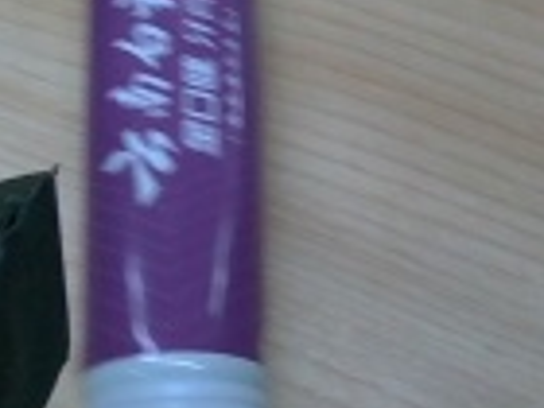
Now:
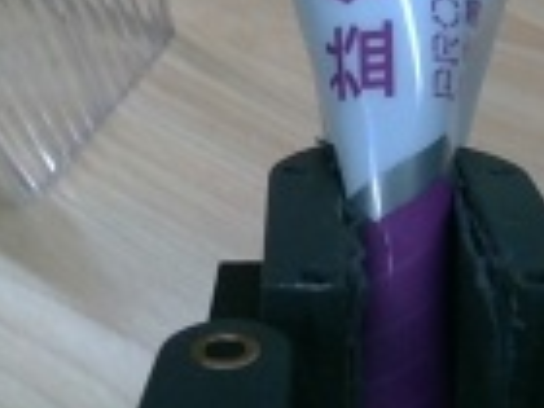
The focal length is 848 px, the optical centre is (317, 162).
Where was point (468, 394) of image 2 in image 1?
on the gripper
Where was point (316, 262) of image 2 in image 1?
on the gripper
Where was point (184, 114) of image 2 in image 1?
out of view
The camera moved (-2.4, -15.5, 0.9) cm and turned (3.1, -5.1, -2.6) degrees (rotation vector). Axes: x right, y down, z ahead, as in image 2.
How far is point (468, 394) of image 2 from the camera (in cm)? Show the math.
Match in image 1: it moves with the camera, so can't triangulate
Depth ≈ 8.6 cm
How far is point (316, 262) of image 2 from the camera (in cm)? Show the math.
Match in image 1: it moves with the camera, so can't triangulate
Depth ≈ 7.8 cm
